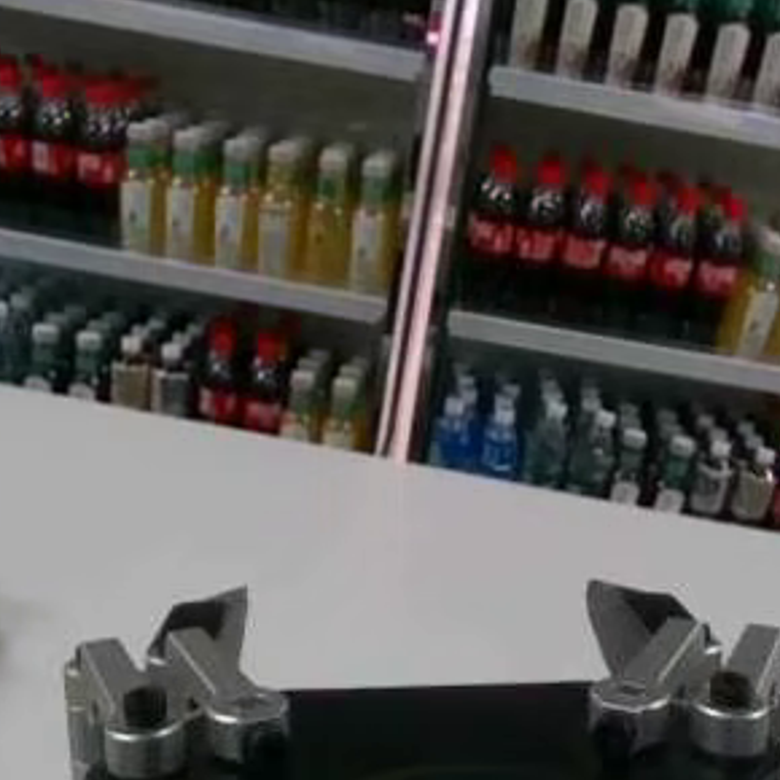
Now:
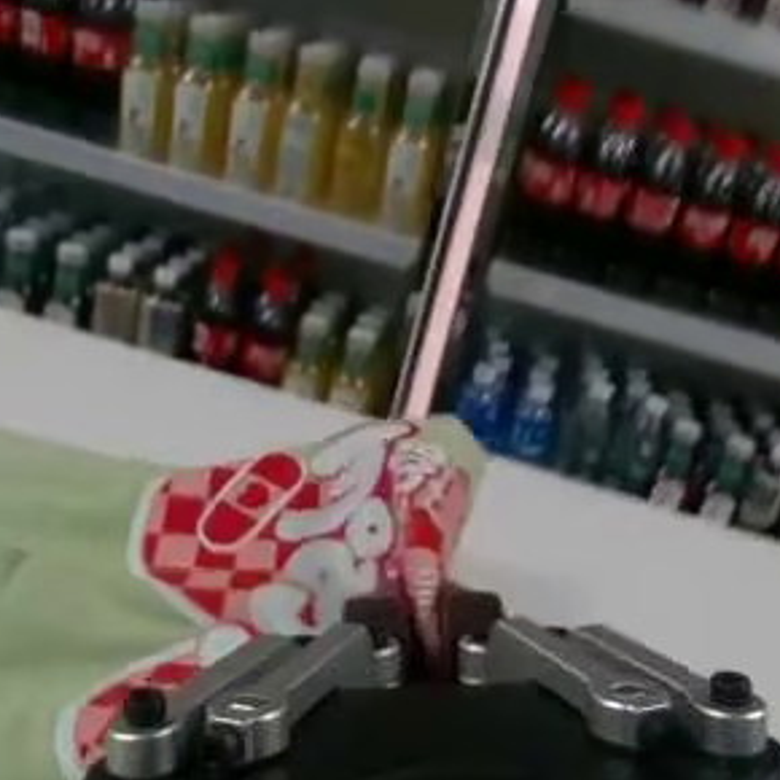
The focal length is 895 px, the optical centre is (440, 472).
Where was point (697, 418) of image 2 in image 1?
[645, 425]
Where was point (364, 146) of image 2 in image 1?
[331, 224]
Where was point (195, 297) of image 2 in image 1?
[198, 366]
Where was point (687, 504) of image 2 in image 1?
[643, 500]
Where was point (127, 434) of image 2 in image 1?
[182, 475]
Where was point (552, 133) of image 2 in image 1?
[490, 195]
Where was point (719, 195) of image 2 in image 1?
[637, 233]
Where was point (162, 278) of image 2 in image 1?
[168, 352]
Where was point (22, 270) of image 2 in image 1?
[47, 358]
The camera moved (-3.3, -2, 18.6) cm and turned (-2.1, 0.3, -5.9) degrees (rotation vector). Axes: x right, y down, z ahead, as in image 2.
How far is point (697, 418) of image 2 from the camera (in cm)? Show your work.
In image 1: (645, 425)
Lens distortion: small
With the camera's turn undone = (645, 425) rotated by (2.1, -0.3, 5.9) degrees = (646, 413)
Shift in x = 646 - 697 = -51 px
Pixels from centre = 646 - 440 = 206 px
Depth = (focal length * move right - pixels from centre * move ahead) / shift = (895 * (-3.3) - 206 * 18.6) / (-51) = (-2953.5 - 3831.6) / (-51) = -6785.1 / (-51) = 133.0 cm
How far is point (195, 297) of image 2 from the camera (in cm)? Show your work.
In image 1: (198, 366)
Lens distortion: small
With the camera's turn undone = (198, 366) rotated by (2.1, -0.3, 5.9) degrees = (206, 308)
Shift in x = 206 - 195 = 11 px
Pixels from centre = 206 - 440 = -234 px
Depth = (focal length * move right - pixels from centre * move ahead) / shift = (895 * (-3.3) - (-234) * 18.6) / 11 = (-2953.5 - (-4352.4)) / 11 = 1398.9 / 11 = 127.2 cm
